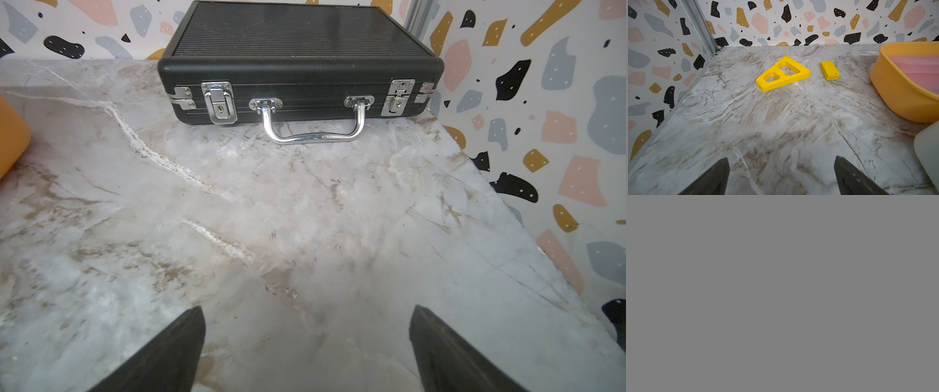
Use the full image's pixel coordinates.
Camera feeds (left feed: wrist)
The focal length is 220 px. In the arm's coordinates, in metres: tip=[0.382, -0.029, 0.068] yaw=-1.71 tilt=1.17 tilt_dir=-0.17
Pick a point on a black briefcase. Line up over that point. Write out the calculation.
Black briefcase: at (297, 40)
Going straight down, the gripper lands at: (304, 342)
Error right in the image ~ -0.014 m
Error up in the image ~ 0.259 m
Image right, in the arm's axes = (cos(yaw), sin(yaw)) = (cos(-1.71), sin(-1.71)) = (-0.139, -0.990)
Image up, in the arm's axes = (-sin(yaw), cos(yaw)) = (0.990, -0.139)
Move = error right * image right + error up * image up = -0.014 * (-0.139, -0.990) + 0.259 * (0.990, -0.139) = (0.258, -0.022) m
New position = tip + move = (0.382, -0.029) + (0.258, -0.022) = (0.640, -0.051) m
Distance to move = sqrt(0.258**2 + (-0.022)**2) = 0.259 m
Already lined up (within 0.02 m)? 0.259 >= 0.02, so no
